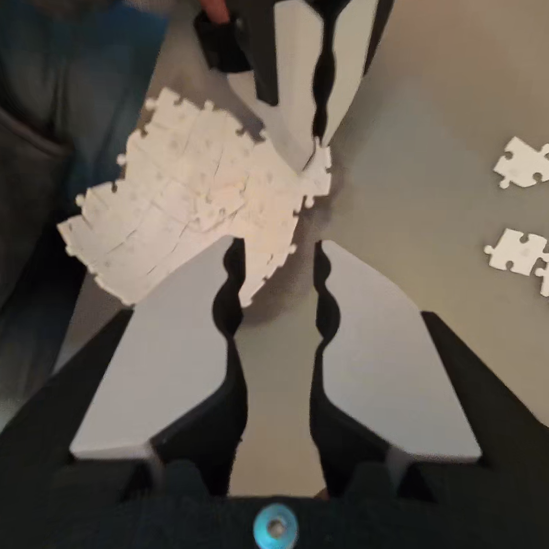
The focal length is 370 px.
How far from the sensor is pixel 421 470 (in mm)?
60

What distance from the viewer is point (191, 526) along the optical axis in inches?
1.94

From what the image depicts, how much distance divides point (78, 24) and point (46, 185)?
0.148 metres

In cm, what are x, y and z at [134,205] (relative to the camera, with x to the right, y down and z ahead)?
(-8.5, -4.2, 22.9)

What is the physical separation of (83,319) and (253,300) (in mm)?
147

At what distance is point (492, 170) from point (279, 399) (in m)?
0.227

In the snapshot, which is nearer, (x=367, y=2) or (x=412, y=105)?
(x=367, y=2)

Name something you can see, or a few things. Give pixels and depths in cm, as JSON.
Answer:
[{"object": "shell", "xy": [193, 200], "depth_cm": 24.2}, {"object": "grey table", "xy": [459, 72], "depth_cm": 23.3}]

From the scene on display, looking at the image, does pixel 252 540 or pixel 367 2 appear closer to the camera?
pixel 252 540

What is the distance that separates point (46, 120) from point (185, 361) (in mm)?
363

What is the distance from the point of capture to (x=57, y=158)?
13.17 inches

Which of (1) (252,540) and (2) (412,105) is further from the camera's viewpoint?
(2) (412,105)

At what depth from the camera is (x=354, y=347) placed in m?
0.083

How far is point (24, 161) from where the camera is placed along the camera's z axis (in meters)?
0.318

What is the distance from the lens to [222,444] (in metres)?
0.073

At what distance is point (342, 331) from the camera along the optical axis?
0.284 feet

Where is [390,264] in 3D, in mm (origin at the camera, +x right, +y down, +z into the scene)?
(84, -7, 264)

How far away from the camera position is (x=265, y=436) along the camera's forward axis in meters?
0.305
